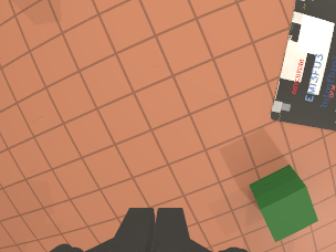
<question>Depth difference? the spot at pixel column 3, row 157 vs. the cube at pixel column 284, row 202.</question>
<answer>Approx. 31 mm</answer>
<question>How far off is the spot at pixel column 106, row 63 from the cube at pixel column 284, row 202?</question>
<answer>Approx. 130 mm</answer>
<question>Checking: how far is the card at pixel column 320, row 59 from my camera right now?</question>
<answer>Approx. 161 mm</answer>
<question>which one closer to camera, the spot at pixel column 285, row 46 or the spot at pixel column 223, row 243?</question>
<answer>The spot at pixel column 285, row 46</answer>
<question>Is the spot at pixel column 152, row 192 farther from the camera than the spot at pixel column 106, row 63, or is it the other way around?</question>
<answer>The spot at pixel column 152, row 192</answer>
